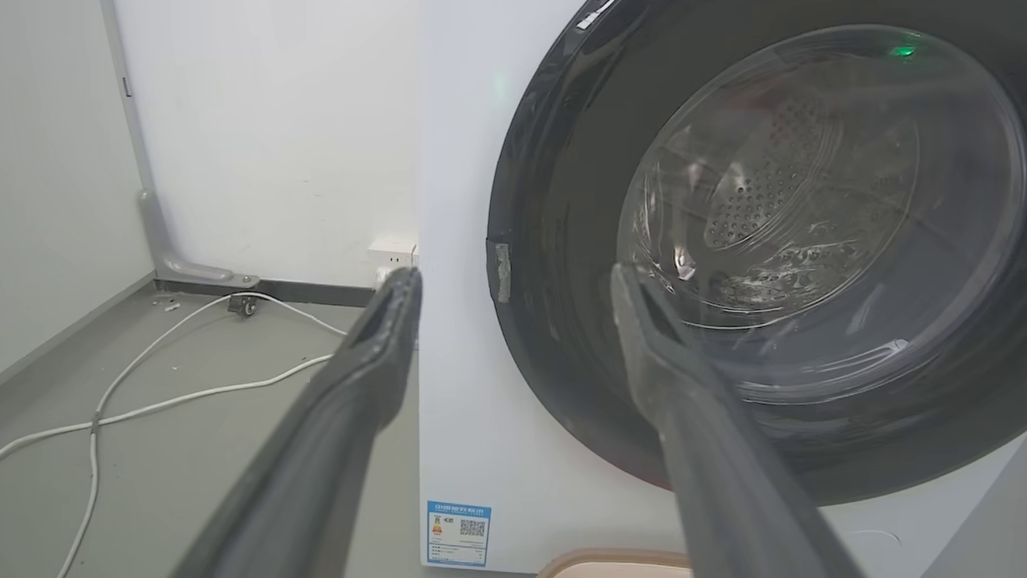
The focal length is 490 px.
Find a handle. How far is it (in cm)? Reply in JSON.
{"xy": [774, 568], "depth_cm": 4.7}
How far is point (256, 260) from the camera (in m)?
1.089
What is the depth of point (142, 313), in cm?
105.1
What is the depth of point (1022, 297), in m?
0.355
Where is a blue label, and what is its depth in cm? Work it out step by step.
Position in the image: (458, 524)
Opposite edges: (425, 531), (489, 537)
Size in the image = sqrt((489 - 425)^2 + (537 - 531)^2) = 64 px
Actual size: about 7.2 cm
Distance from the camera = focal length * actual size / size in the image = 490 * 7.2 / 64 = 55.1 cm
